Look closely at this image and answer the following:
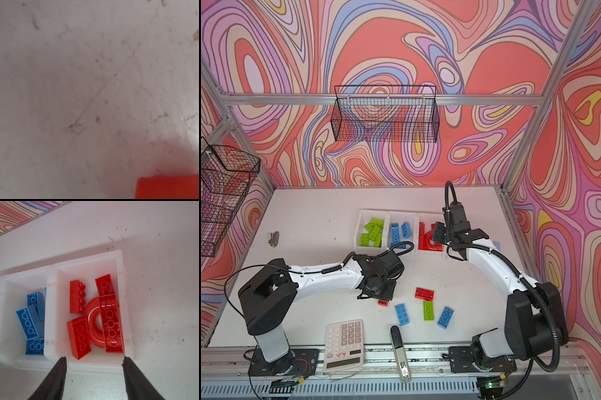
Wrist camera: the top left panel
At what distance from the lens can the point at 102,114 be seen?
9.4cm

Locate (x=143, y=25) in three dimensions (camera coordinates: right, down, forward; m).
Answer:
(0.015, -0.024, 0.082)

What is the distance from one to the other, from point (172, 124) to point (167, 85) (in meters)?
0.01

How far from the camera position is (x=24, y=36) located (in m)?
0.09

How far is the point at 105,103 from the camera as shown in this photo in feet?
0.30

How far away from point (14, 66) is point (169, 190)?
2.67 inches

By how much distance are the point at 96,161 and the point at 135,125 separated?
0.069 feet

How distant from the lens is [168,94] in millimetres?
87

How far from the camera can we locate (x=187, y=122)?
88 mm

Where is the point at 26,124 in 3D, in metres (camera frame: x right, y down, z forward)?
(-0.025, 0.009, 0.100)

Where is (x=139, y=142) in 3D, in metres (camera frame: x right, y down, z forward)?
(0.016, 0.016, 0.094)

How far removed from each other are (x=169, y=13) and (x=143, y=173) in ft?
0.20

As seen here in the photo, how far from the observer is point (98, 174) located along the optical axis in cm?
10.1

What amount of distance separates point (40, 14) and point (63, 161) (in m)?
0.05

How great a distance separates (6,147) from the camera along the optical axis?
10.4cm

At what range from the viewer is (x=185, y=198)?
0.252ft

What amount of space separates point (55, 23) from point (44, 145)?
1.66 inches

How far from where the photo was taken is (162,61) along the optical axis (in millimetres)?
84
